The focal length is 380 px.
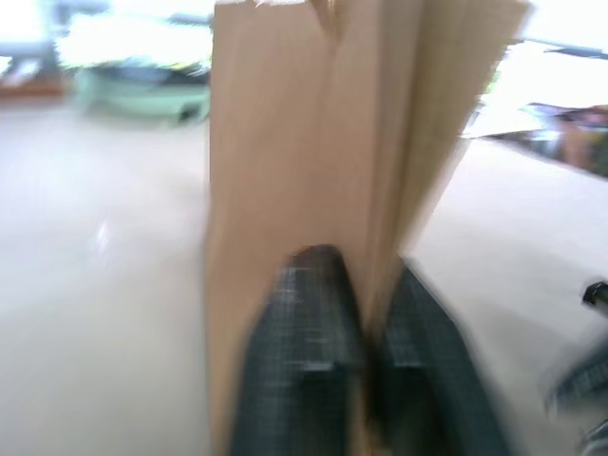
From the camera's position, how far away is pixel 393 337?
6.1 cm

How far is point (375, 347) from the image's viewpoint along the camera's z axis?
62mm

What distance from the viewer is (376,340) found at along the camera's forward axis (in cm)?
6.2

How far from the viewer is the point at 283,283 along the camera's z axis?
0.218 feet

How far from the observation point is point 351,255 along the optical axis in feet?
0.242

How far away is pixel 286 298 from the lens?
6.4 cm

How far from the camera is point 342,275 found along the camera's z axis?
69mm
